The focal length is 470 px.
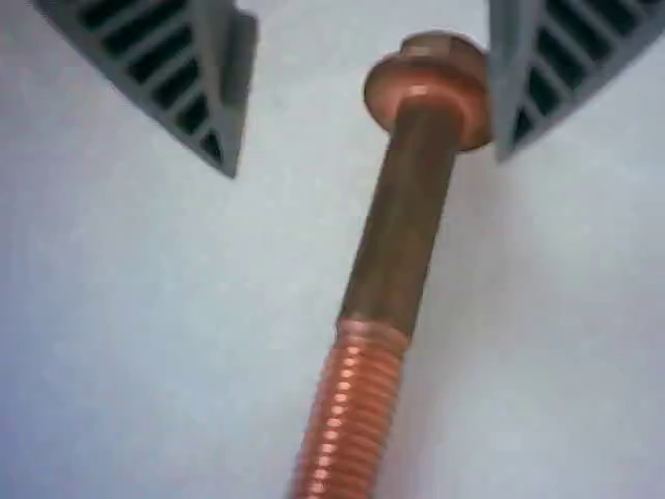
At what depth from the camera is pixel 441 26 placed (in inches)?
5.35

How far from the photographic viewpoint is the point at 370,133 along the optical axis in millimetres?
149

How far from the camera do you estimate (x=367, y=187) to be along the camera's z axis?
6.25 inches

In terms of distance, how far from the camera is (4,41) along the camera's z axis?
0.118m
